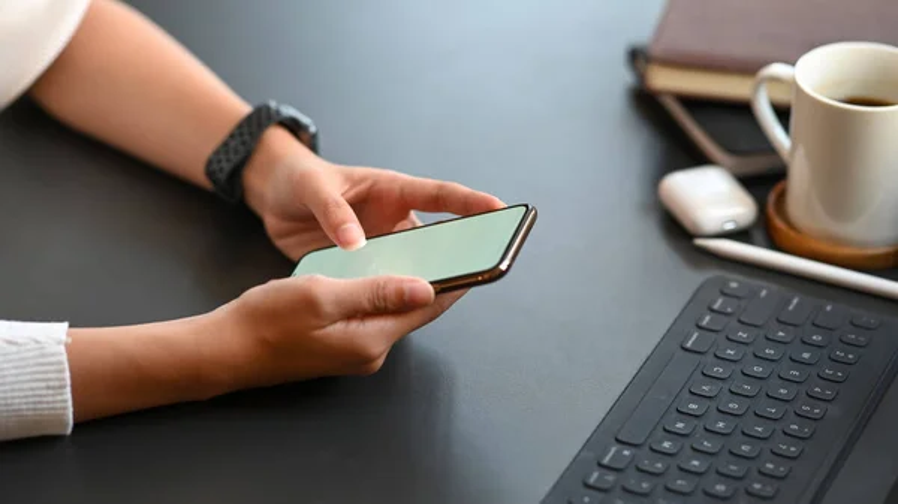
Estimate, in the real 3D scene, the distance from the smartwatch near (247, 142) to the smartphone near (434, 250). No need to be exact.
0.2 meters.

Distance of the smartwatch near (247, 142) from the lens? No need to be exact.
1.2 meters.

What's the distance to the spot at pixel (627, 174) from the camera position? No need to be exact.
1.2 meters.

What's the distance to the black keyboard key near (659, 398) from the camera position? No need to be exact.
1.0 meters.

The spot at pixel (567, 340) is how far from the camera? No need to be exact.
1.1 meters.

